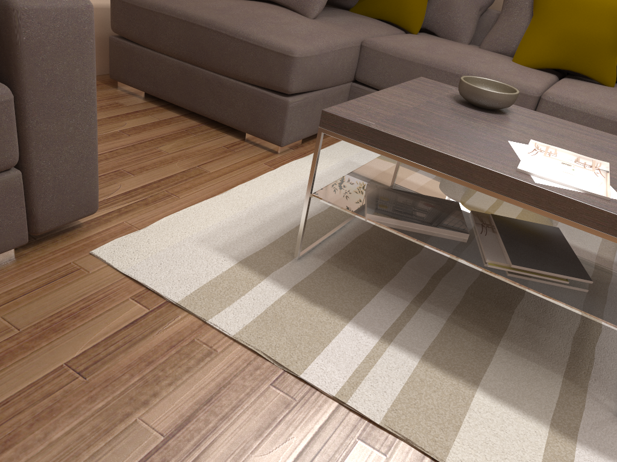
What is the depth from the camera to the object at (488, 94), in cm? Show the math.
Edges: (458, 86), (516, 99)
Physical size parallel to the image plane ≈ 22.4 cm
Size in the image = √((516 - 458)² + (99 - 86)²) = 59 px
Focal length ≈ 530 px
Distance = focal length × physical size / size in the image = 530 × 22.4 / 59 = 201.2 cm
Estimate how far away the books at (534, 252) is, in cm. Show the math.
Edges: (490, 215), (591, 282)
Physical size parallel to the image plane ≈ 38.9 cm
Size in the image = √((591 - 490)² + (282 - 215)²) = 121 px
Distance = focal length × physical size / size in the image = 530 × 38.9 / 121 = 170.4 cm
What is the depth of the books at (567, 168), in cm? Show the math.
Edges: (512, 146), (609, 176)
Physical size parallel to the image plane ≈ 29.6 cm
Size in the image = √((609 - 512)² + (176 - 146)²) = 102 px
Distance = focal length × physical size / size in the image = 530 × 29.6 / 102 = 153.8 cm
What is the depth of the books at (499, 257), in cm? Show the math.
Edges: (473, 211), (563, 283)
Physical size parallel to the image plane ≈ 36.9 cm
Size in the image = √((563 - 473)² + (283 - 211)²) = 115 px
Distance = focal length × physical size / size in the image = 530 × 36.9 / 115 = 170.1 cm
